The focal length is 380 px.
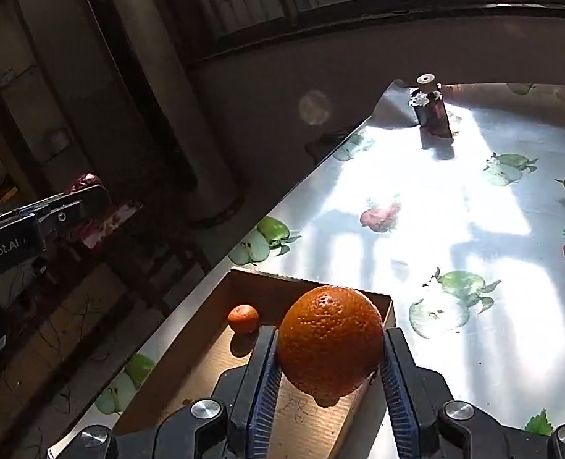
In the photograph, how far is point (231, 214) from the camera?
2196mm

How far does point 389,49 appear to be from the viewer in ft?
4.127

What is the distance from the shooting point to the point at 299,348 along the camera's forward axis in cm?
10.8

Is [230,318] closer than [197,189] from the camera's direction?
Yes

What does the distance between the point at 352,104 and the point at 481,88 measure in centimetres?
98.6

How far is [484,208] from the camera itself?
1.383ft

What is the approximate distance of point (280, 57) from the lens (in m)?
1.597

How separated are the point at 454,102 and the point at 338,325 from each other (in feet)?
2.184

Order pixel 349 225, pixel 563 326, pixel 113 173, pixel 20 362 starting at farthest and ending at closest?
pixel 113 173, pixel 20 362, pixel 349 225, pixel 563 326

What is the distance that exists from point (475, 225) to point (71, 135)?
1.932 metres

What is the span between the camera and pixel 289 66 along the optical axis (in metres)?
1.605

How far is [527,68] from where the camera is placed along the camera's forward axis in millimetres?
969

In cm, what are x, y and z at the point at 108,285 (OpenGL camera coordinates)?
(-84.2, -26.1, -167.4)

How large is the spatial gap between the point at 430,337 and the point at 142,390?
28.9 centimetres

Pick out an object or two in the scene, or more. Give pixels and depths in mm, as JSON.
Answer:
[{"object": "small orange", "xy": [242, 318], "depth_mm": 391}, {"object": "tabletop", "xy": [548, 306], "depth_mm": 284}]

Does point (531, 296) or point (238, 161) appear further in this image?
point (238, 161)

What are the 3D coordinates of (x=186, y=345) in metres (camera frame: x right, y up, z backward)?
(-0.107, -0.124, -0.392)

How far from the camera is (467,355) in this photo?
288mm
